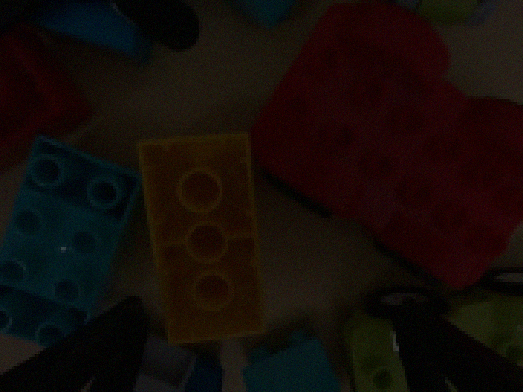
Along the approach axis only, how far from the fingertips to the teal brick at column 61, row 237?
1.0 cm
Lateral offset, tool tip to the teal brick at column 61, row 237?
left: 6.2 cm
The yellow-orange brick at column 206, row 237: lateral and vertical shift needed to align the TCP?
left: 2.1 cm, up: 1.6 cm
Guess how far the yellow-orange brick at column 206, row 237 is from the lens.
10.4 cm
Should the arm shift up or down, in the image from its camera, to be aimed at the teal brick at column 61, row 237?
up
